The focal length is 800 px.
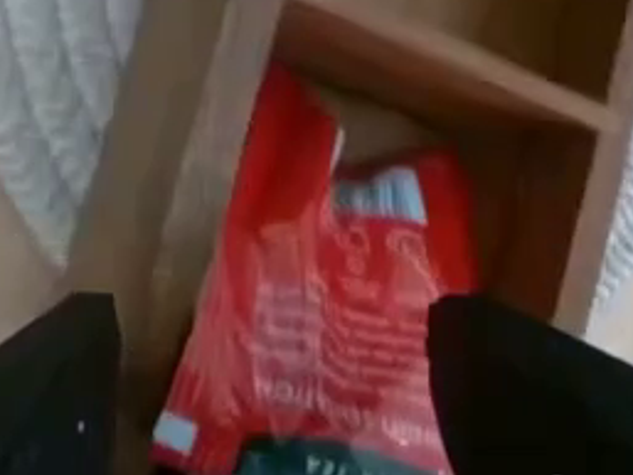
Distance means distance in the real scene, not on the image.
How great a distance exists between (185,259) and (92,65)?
62 mm

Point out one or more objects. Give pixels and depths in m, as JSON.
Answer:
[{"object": "red sachet", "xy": [328, 318], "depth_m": 0.128}]

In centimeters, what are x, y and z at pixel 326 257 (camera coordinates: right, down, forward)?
(0.1, 0.3, 13.0)

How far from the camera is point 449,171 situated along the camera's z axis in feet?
0.491

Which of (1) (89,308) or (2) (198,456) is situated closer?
(1) (89,308)

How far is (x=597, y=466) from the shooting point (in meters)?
0.074

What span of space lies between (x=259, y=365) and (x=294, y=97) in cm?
4.5

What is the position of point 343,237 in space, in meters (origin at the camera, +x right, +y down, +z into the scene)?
(0.004, 0.000, 0.132)

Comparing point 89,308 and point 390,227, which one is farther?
point 390,227

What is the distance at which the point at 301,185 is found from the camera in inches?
5.15

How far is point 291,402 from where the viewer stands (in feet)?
0.403

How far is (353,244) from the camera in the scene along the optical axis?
133 mm

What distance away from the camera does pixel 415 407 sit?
0.434 feet

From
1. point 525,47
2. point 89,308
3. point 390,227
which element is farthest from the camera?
point 525,47

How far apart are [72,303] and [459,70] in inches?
2.95

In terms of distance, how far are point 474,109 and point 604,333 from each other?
0.108 meters

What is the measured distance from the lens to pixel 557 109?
0.143m

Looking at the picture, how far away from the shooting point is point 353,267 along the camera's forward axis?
0.434 feet
